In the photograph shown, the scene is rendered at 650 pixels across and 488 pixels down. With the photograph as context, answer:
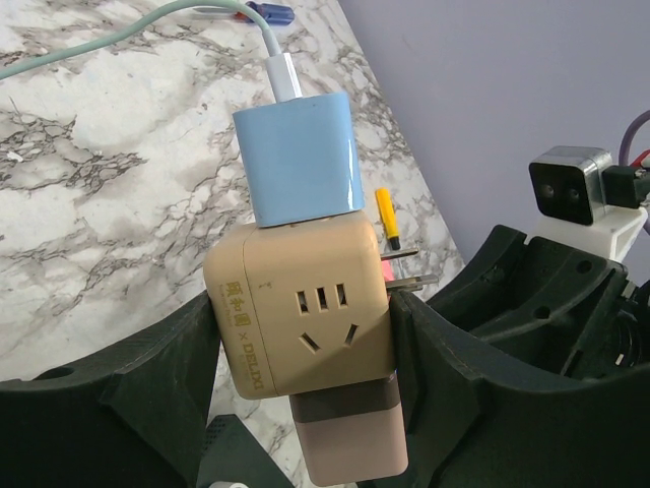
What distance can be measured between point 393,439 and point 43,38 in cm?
36.7

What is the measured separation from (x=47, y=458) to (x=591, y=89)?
0.796m

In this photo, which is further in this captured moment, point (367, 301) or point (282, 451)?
point (282, 451)

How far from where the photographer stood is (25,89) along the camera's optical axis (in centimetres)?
27.9

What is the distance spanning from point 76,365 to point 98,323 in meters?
0.217

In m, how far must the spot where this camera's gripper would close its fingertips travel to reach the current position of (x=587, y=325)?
0.152

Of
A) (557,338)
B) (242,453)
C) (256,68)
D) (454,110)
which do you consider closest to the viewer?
(557,338)

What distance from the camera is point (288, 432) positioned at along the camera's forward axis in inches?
14.14

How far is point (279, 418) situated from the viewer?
1.169 ft

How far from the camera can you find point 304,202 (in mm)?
139

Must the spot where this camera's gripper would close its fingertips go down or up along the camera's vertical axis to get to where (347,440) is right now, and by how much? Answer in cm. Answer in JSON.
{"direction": "down", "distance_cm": 5.3}

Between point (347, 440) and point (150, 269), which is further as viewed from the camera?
point (150, 269)

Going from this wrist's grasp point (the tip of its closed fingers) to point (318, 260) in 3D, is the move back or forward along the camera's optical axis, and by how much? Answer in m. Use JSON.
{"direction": "back", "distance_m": 0.025}

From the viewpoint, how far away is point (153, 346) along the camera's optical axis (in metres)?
0.091

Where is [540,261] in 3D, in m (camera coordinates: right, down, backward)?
(0.128, 0.008, -0.239)

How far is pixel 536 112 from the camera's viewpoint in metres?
0.682

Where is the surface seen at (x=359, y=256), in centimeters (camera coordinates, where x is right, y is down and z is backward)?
(0.9, 0.2, -12.4)

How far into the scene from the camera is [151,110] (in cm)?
35.4

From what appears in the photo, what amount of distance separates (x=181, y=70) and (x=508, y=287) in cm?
36.0

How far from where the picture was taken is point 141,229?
0.312 metres

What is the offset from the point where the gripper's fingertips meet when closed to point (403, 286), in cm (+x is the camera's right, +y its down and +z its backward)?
(3.7, -0.4, -1.1)

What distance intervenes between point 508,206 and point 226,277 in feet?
2.435

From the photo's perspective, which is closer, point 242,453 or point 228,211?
point 242,453

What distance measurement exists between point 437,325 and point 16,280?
25.8cm

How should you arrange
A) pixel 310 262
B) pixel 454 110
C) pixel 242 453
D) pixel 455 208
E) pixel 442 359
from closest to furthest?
pixel 442 359 < pixel 310 262 < pixel 242 453 < pixel 454 110 < pixel 455 208

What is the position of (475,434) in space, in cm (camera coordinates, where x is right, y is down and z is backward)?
(2.7, 3.4, -7.2)

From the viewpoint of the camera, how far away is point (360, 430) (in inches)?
5.81
